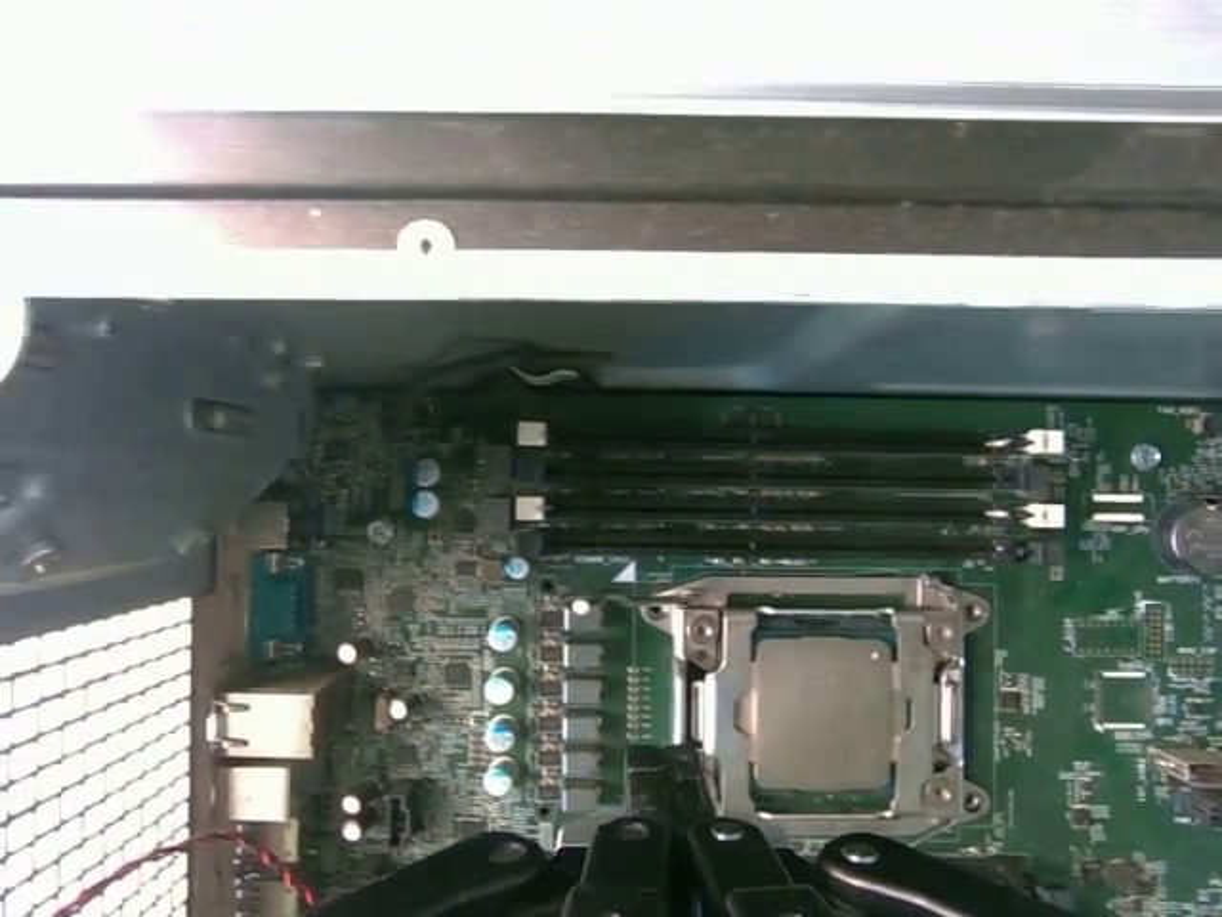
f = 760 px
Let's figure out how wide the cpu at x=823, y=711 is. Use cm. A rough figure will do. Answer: Roughly 4 centimetres.
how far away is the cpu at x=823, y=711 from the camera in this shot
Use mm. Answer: Close to 213 millimetres.
